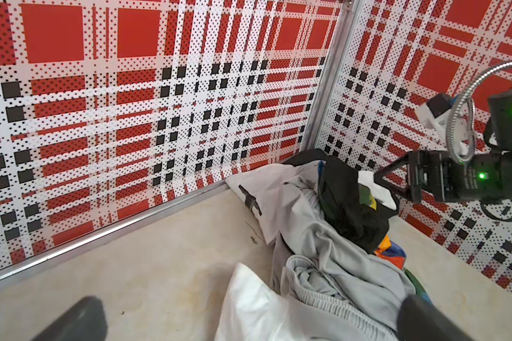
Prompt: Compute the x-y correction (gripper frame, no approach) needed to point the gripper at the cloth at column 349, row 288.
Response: Right by 141 mm and down by 277 mm

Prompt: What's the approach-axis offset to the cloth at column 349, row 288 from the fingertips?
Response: 231 mm

